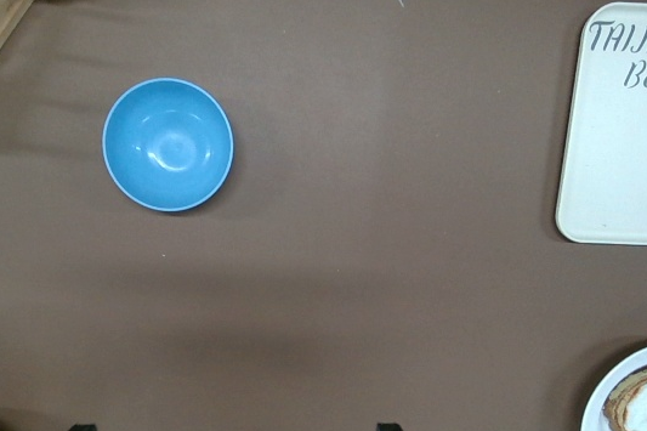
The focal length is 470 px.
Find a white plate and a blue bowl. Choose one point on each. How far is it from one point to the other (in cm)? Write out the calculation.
White plate: at (606, 192), depth: about 54.9 cm
Blue bowl: at (169, 147), depth: about 52.4 cm
Gap in the image plane: about 51.1 cm
Depth gap = 54.9 - 52.4 = 2.5 cm
Straight-line distance = sqrt(gap in the image plane^2 + depth gap^2) = sqrt(51.1^2 + 2.5^2) = 51.2 cm
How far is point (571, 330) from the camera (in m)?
0.58
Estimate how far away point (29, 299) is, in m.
0.56
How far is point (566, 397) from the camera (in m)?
0.59
